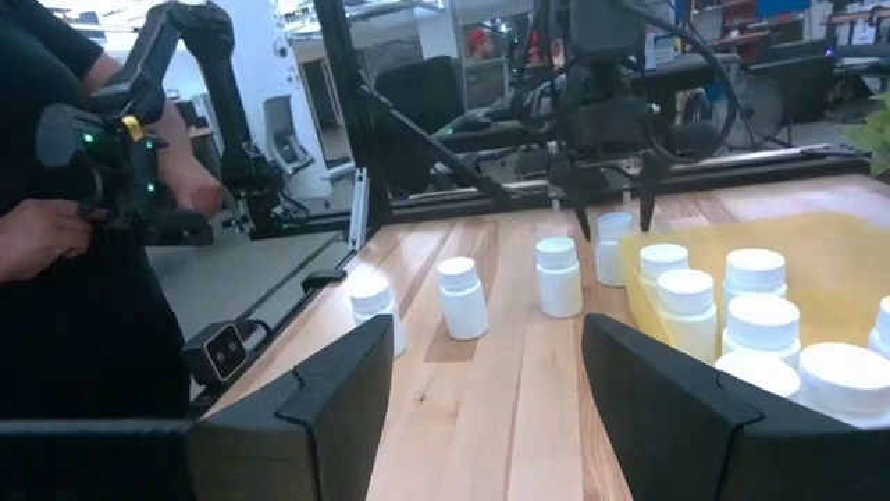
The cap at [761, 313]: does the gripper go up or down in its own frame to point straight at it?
down

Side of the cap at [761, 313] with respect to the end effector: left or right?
right

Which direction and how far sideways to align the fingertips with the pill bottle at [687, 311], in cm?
right 15.5

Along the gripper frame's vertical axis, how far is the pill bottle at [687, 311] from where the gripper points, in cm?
down 9.1

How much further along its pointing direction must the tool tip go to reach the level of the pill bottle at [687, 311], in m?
0.182

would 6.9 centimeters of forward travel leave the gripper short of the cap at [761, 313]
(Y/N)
Y

